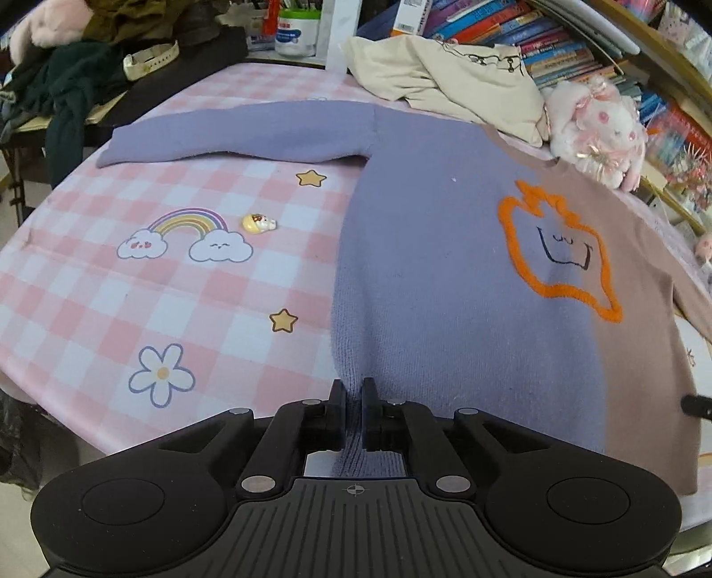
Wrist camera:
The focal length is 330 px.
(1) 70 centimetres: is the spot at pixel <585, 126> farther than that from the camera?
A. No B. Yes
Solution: A. No
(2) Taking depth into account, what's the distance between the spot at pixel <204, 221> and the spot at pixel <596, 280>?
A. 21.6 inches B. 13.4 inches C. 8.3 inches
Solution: B. 13.4 inches
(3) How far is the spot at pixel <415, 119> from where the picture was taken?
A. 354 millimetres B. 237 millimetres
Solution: A. 354 millimetres
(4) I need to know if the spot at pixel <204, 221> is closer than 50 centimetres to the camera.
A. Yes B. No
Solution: A. Yes
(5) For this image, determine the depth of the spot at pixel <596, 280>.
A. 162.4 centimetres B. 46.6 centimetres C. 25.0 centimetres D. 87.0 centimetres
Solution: C. 25.0 centimetres
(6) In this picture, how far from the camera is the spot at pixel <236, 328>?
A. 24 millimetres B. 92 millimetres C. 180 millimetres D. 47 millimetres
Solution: C. 180 millimetres
